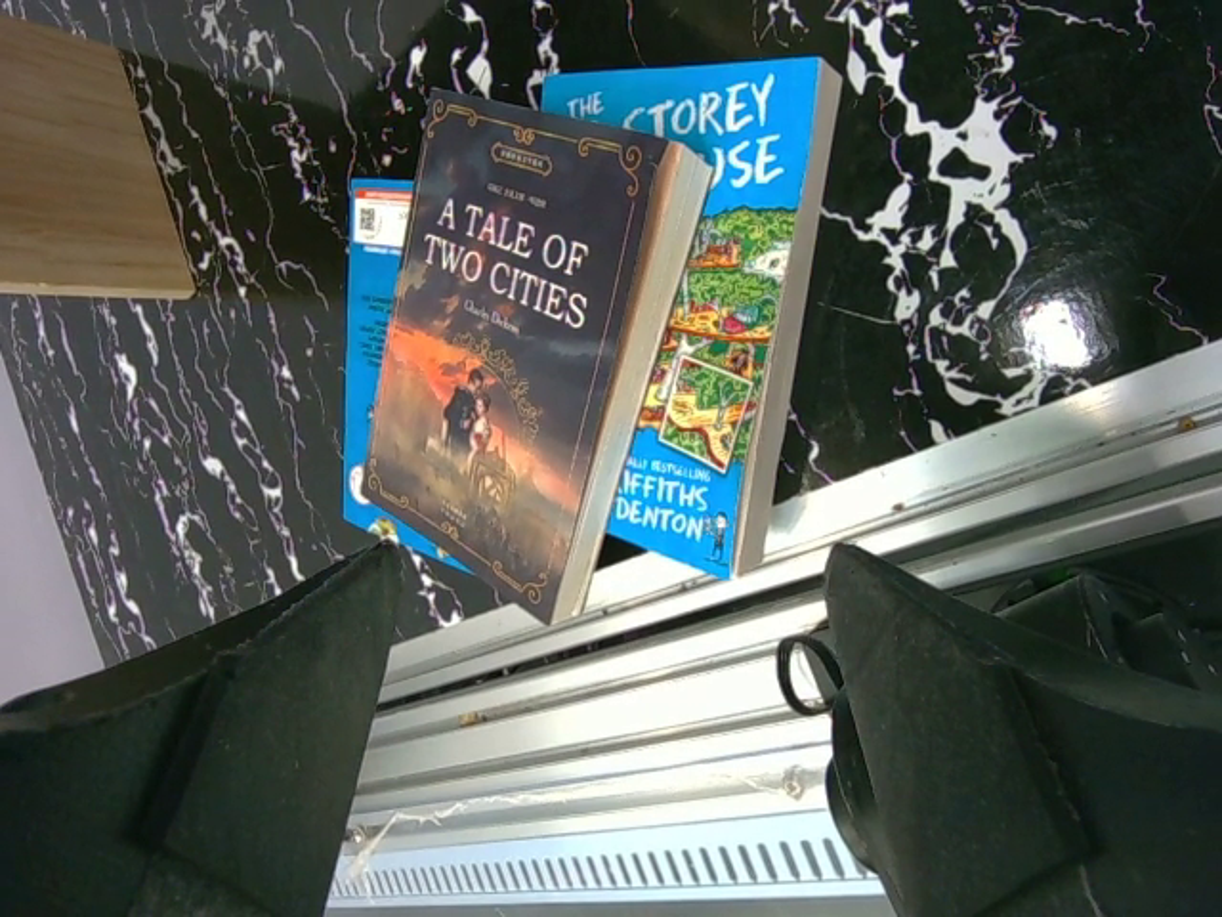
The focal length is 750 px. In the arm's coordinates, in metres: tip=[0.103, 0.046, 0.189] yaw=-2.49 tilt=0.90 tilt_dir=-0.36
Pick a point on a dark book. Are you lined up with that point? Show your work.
Dark book: at (554, 224)
Where the gripper would land if lowered vertically: (870, 458)
Gap right in the image ≈ -0.115 m
Gap up in the image ≈ 0.095 m
Image right, in the arm's axes = (cos(yaw), sin(yaw)) = (cos(-2.49), sin(-2.49)) = (-0.795, -0.606)
Image up, in the arm's axes = (-sin(yaw), cos(yaw)) = (0.606, -0.795)
Move = gap right × image right + gap up × image up = -0.115 × (-0.795, -0.606) + 0.095 × (0.606, -0.795) = (0.149, -0.006) m
Target = tip + move = (0.103, 0.046) + (0.149, -0.006) = (0.252, 0.040) m
Distance to move = √(0.149² + (-0.006)²) = 0.149 m
Lined up (within 0.02 m)? 0.149 ≥ 0.02, so no
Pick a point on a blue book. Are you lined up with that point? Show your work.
Blue book: at (694, 501)
Where the gripper would land if lowered vertically: (870, 458)
Gap right in the image ≈ -0.063 m
Gap up in the image ≈ -0.018 m
Image right, in the arm's axes = (cos(yaw), sin(yaw)) = (cos(-2.49), sin(-2.49)) = (-0.795, -0.606)
Image up, in the arm's axes = (-sin(yaw), cos(yaw)) = (0.606, -0.795)
Move = gap right × image right + gap up × image up = -0.063 × (-0.795, -0.606) + (-0.018) × (0.606, -0.795) = (0.039, 0.052) m
Target = tip + move = (0.103, 0.046) + (0.039, 0.052) = (0.142, 0.098) m
Distance to move = √(0.039² + 0.052²) = 0.065 m
Lined up (within 0.02 m)? 0.065 ≥ 0.02, so no
